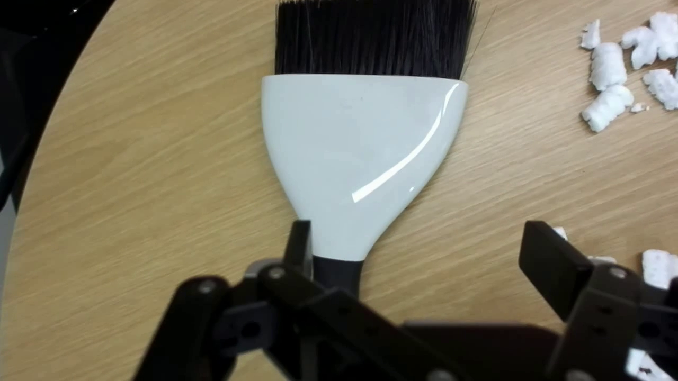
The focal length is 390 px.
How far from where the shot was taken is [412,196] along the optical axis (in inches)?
10.05

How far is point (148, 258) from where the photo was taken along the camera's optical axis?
0.327 metres

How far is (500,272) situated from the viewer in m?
0.259

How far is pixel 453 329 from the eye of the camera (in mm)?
94

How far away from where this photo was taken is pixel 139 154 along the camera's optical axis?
0.336 meters

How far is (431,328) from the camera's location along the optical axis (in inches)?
3.76

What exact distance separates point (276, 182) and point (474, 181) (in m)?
0.147

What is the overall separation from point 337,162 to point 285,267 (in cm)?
14.3

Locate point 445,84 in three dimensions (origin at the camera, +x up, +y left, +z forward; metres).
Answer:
(0.069, -0.067, 0.252)

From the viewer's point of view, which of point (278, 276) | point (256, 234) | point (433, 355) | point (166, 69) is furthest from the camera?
point (166, 69)

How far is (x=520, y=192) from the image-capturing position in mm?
259

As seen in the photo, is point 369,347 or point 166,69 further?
point 166,69

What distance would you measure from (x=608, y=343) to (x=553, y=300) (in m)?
0.058

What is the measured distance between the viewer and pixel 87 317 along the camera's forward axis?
0.338m

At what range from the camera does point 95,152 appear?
1.141 ft

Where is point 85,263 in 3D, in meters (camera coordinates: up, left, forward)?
(-0.063, 0.226, 0.342)

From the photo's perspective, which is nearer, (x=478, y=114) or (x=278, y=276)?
(x=278, y=276)

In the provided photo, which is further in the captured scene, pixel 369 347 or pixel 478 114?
pixel 478 114

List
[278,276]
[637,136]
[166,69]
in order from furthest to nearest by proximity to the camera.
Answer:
[166,69] → [637,136] → [278,276]

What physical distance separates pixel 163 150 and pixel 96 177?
0.071 m

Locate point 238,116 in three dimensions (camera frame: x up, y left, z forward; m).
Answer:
(0.062, 0.085, 0.316)

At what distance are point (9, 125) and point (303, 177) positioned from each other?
2.462 feet

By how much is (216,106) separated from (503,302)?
26.3 cm
